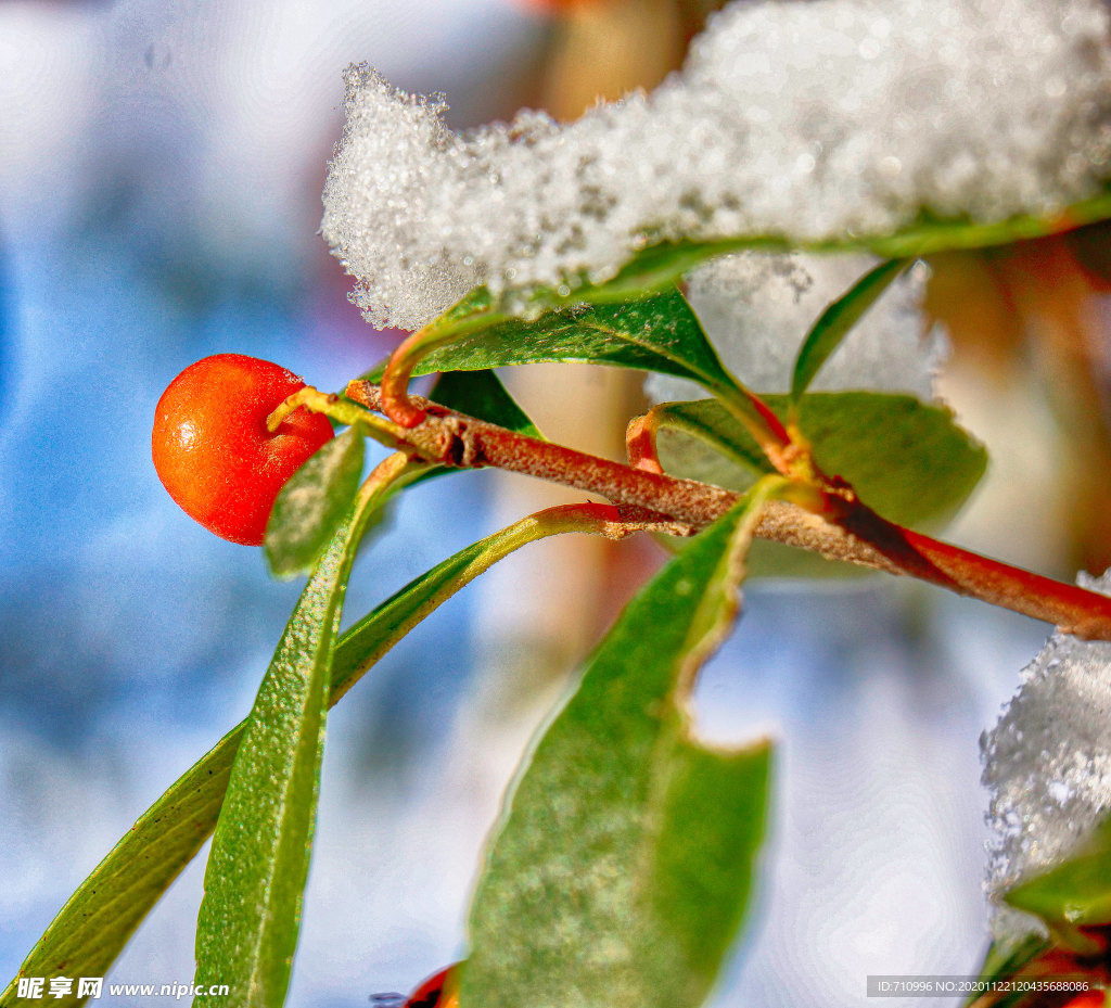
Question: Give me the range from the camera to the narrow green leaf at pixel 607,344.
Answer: approximately 45 mm

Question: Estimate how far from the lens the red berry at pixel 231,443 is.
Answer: approximately 43 mm

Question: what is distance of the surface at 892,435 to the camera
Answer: approximately 57 mm

